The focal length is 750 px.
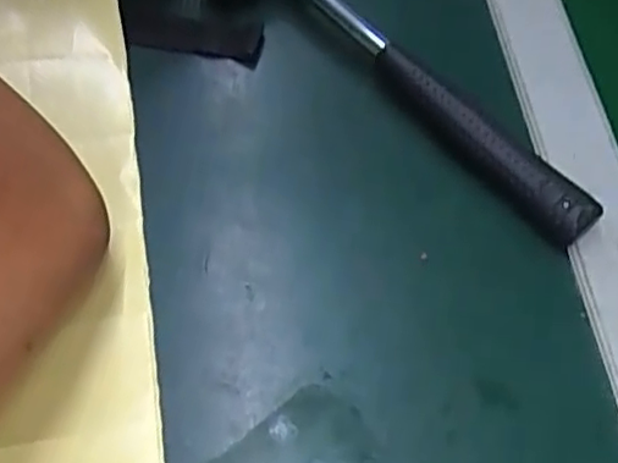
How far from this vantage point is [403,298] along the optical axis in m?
0.337

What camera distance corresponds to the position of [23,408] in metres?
0.311

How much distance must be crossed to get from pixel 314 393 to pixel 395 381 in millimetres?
34

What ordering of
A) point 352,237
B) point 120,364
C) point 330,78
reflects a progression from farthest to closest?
point 330,78, point 352,237, point 120,364

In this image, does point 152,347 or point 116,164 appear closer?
point 152,347

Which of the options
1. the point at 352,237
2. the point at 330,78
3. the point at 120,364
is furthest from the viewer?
the point at 330,78

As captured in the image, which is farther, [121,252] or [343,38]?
[343,38]

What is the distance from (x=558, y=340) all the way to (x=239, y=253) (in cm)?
14.7

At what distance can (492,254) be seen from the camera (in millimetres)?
346

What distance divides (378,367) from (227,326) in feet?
0.222

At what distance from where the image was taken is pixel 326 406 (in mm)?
317

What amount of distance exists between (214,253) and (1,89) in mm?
121

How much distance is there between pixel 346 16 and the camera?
41.1cm

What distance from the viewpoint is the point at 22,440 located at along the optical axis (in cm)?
30.6

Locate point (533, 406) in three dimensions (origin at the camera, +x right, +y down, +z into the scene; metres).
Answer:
(0.092, 0.071, 0.316)

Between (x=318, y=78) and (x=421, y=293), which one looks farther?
(x=318, y=78)

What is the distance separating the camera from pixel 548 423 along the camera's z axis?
313 millimetres

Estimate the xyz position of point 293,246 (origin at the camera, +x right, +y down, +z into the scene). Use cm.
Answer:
(-0.7, 0.7, 35.9)

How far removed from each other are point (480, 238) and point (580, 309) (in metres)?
0.052

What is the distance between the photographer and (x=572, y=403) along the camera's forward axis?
316 mm

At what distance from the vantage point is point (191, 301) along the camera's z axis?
0.340m

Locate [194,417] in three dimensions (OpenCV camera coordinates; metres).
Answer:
(-0.047, 0.076, 0.313)

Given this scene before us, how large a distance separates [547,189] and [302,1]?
18.1cm
